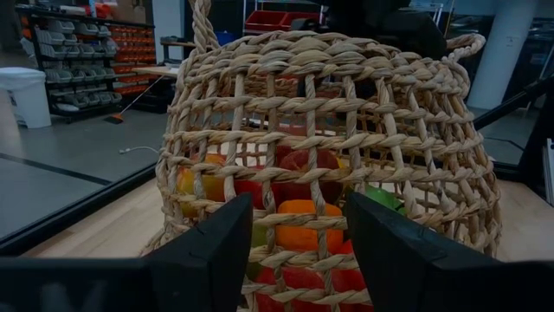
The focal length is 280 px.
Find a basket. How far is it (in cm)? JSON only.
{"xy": [389, 124], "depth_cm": 15.3}
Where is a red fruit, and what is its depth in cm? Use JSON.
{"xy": [295, 161], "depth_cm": 15.9}
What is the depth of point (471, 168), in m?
0.171
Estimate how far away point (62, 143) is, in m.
2.930
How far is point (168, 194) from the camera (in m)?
0.189
